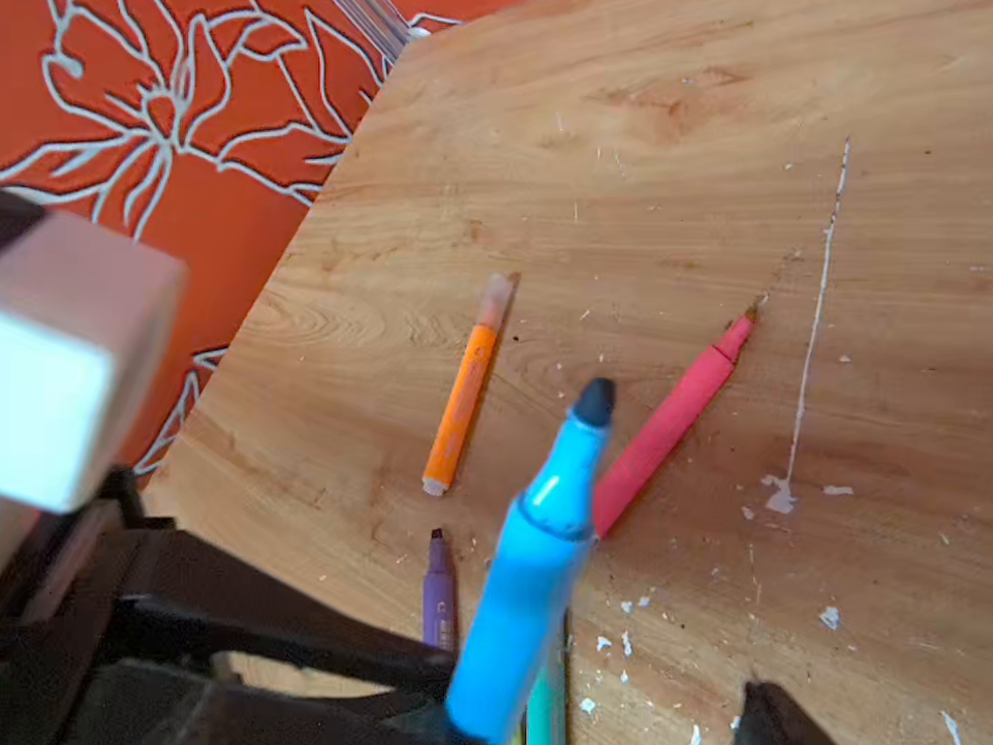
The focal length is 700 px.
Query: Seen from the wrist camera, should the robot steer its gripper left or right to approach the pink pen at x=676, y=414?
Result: Right.
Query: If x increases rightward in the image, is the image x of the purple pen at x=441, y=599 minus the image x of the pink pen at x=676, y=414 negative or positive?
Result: Negative.
